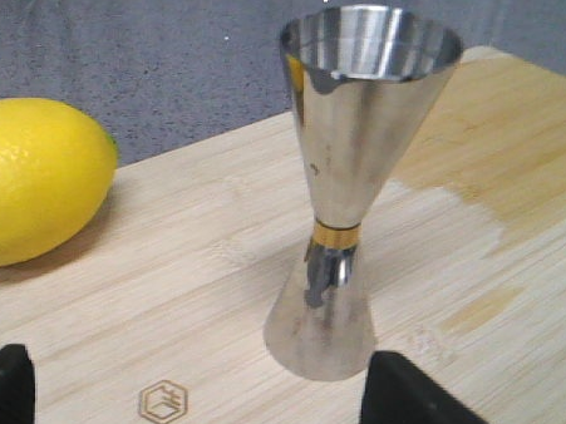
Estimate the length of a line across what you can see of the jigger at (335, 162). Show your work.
True size ≈ 12.4 cm
Edges: (277, 360), (382, 6)
Size in the image = √((382 - 277)² + (360 - 6)²) = 369 px
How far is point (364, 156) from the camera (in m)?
0.167
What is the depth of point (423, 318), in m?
0.240
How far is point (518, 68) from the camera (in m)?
0.413
